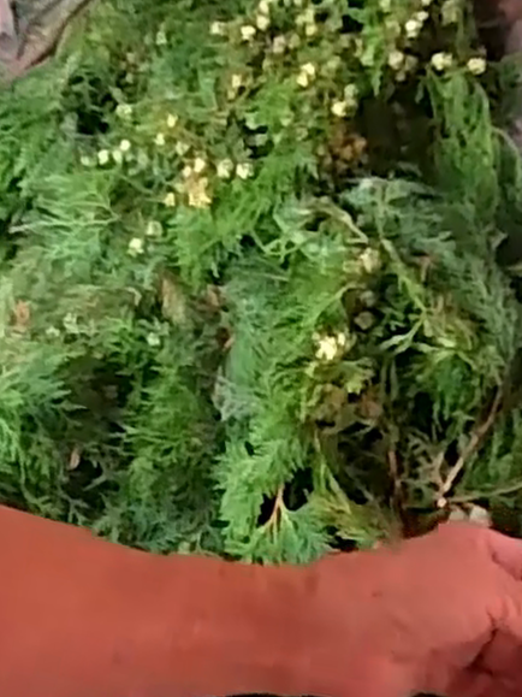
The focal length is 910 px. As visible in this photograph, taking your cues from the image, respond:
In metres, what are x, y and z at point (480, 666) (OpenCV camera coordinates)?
(0.096, 0.140, 0.402)

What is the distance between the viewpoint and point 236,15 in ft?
3.002

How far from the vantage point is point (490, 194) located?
909 millimetres

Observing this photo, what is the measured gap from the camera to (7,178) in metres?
1.081

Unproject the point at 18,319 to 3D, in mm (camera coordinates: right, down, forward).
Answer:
(-276, -32, 1025)

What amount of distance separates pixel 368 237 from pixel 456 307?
11.2 centimetres

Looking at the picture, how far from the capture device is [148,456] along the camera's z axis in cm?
78.2

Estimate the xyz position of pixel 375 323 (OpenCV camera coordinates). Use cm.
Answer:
(11.7, -2.5, 95.8)

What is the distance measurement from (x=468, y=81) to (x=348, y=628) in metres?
0.718

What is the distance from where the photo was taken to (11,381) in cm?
100.2

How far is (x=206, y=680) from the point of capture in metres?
0.345

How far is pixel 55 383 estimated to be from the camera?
1.007m

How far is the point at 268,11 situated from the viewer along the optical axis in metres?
0.923

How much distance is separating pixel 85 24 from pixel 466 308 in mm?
496

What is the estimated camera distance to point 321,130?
87.1cm

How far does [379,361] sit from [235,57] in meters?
0.339

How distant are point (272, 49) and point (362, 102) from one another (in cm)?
11.6
